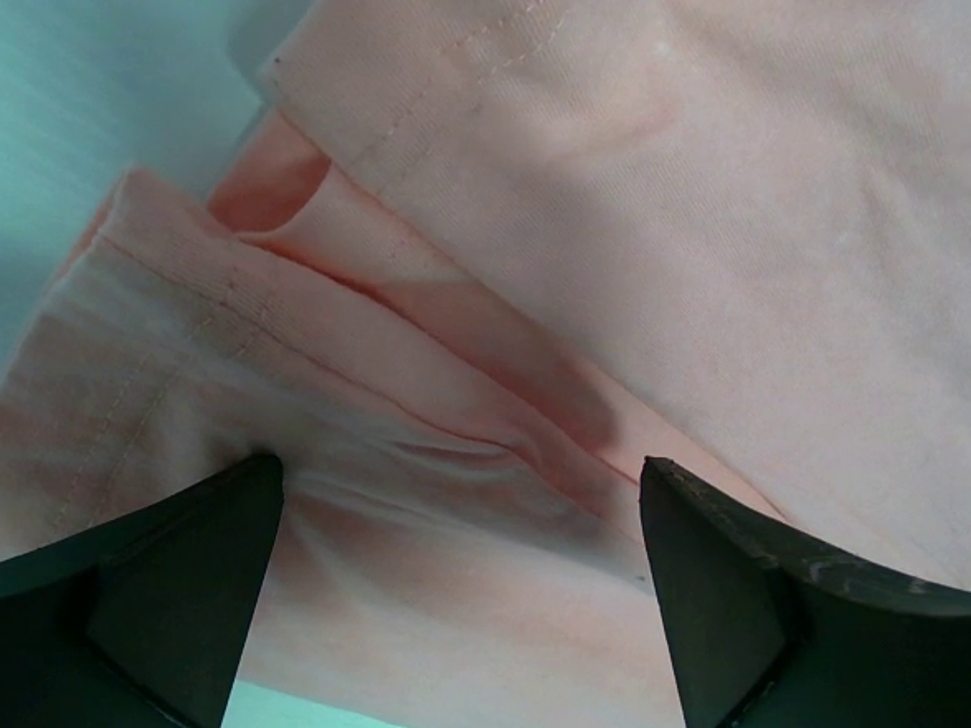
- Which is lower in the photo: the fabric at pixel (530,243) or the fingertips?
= the fingertips
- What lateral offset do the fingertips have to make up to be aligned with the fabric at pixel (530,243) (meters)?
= right: 0.016
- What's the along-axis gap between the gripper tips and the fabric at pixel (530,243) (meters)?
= 0.029
